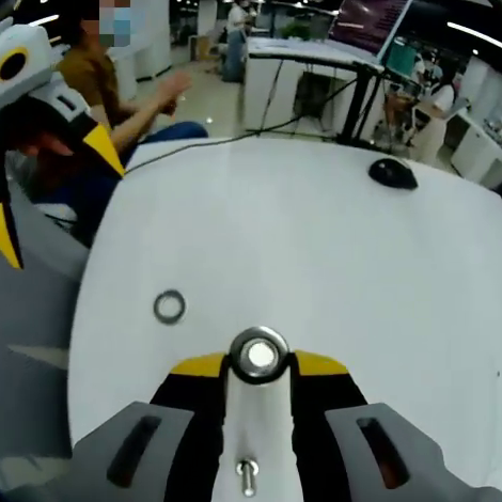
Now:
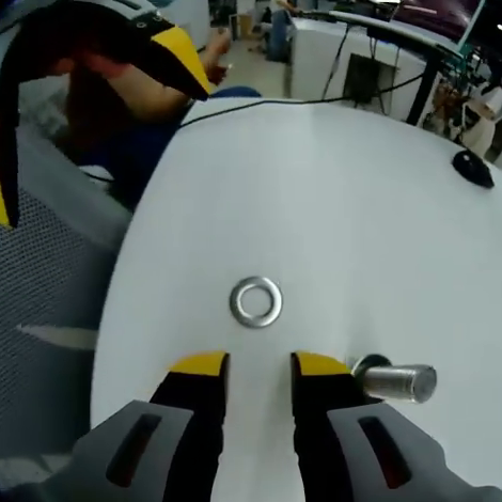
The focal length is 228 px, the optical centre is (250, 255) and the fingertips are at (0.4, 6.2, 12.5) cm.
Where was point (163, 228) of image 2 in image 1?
[111, 261]
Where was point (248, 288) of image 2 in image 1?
[166, 298]
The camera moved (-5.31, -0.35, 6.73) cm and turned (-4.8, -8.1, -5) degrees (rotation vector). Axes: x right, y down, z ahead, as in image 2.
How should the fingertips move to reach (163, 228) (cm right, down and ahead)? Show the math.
Same point in image 1: (111, 261)
Lens distortion: too large to triangulate
Depth ≈ 18.8 cm
Right of the camera ≈ -7.6 cm
Down from the camera ≈ -2.4 cm
Offset = (right, down, depth) − fingertips = (-7.6, -2.4, 18.8) − (0.4, 6.2, 12.5) = (-8.0, -8.6, 6.3) cm
Between the fingers? no
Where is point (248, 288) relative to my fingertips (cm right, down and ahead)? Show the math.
Same point in image 1: (166, 298)
Lens distortion: too large to triangulate
Depth ≈ 16.0 cm
Right of the camera = (x − centre x) × depth ÷ focal length = (248 − 250) × 16.0 ÷ 228 = -0.1 cm
Down from the camera = (y − centre y) × depth ÷ focal length = (288 − 255) × 16.0 ÷ 228 = 2.3 cm
Offset = (right, down, depth) − fingertips = (-0.1, 2.3, 16.0) − (0.4, 6.2, 12.5) = (-0.5, -3.9, 3.5) cm
Between the fingers? no
